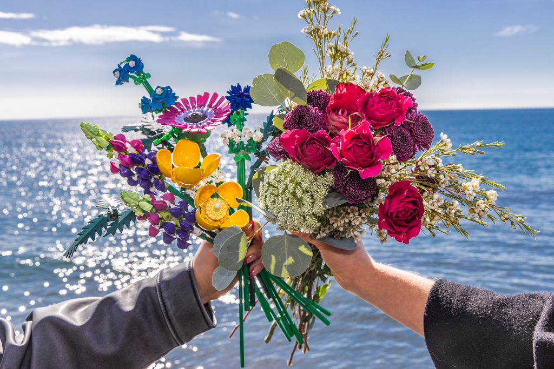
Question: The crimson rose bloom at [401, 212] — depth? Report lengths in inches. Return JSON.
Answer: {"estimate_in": 19.2}

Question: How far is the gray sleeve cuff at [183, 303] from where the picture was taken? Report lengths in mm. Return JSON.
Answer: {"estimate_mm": 594}

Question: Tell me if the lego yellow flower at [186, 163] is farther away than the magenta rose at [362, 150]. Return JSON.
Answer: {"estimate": true}

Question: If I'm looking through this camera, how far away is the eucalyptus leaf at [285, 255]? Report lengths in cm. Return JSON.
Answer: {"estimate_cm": 53.4}

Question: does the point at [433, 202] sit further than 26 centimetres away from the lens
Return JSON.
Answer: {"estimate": true}

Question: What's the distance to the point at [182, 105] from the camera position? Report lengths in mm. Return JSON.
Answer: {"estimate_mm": 648}

